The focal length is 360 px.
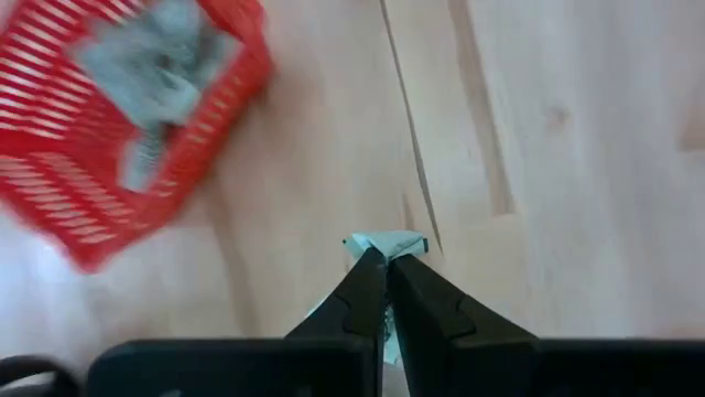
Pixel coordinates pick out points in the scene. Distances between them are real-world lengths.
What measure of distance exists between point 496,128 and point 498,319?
0.154 m

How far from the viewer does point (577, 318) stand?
195 mm

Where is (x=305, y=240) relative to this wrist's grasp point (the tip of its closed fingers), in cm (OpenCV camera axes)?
(-4.0, 0.4, 10.3)

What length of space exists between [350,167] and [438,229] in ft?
0.202

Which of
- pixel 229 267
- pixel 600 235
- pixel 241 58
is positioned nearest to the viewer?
pixel 241 58

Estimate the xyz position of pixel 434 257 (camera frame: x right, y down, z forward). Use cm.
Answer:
(4.5, 3.2, 20.3)

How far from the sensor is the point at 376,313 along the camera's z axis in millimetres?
67

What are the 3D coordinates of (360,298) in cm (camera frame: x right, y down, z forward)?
(0.1, 2.0, 7.3)

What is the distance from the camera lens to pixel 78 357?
0.775 feet

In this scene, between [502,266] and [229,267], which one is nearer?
[502,266]

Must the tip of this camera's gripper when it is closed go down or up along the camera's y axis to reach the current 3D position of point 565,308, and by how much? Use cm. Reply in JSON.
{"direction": "down", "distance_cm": 4.0}

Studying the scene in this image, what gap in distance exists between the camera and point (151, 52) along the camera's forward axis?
19.6cm

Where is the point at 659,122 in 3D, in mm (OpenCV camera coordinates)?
(159, -41, 185)

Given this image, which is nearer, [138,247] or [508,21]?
[508,21]

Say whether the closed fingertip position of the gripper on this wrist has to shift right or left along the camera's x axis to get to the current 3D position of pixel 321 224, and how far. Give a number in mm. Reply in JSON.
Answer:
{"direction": "left", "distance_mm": 30}

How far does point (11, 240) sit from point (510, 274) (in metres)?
0.320

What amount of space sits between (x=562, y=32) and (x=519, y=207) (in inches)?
3.79

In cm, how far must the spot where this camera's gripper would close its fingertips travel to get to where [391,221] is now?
9.6

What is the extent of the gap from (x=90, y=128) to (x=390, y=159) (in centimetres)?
18.9

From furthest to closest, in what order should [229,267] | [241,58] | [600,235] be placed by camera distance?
1. [229,267]
2. [600,235]
3. [241,58]

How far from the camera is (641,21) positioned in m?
0.184

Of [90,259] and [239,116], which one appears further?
[239,116]

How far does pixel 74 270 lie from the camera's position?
233 mm

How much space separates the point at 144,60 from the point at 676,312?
31.9 centimetres

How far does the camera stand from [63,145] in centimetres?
22.2

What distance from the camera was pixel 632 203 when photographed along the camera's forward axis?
0.188 meters

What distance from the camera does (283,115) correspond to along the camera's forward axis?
210 mm
